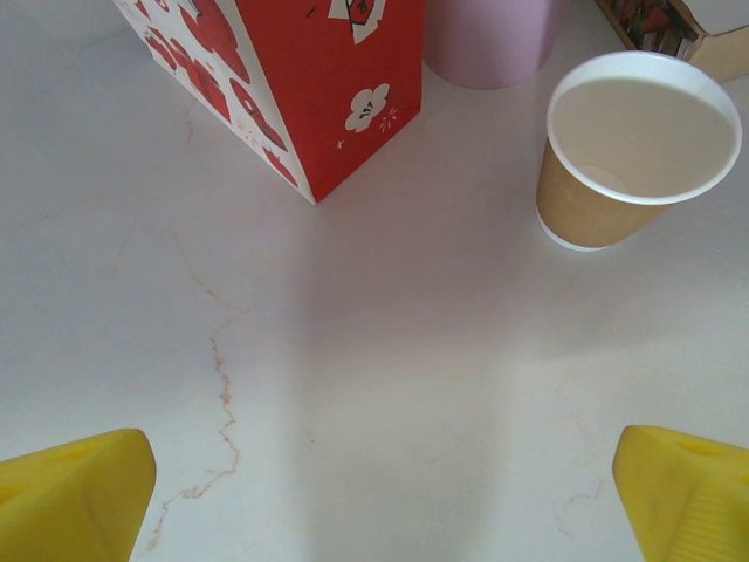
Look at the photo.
### If the paper cup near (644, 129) gets towed away from the middle of the image, which side goes first, left or right?
Right.

### Which way must the camera pan, right or left, for the paper cup to arrive at the middle of the frame?
Right.

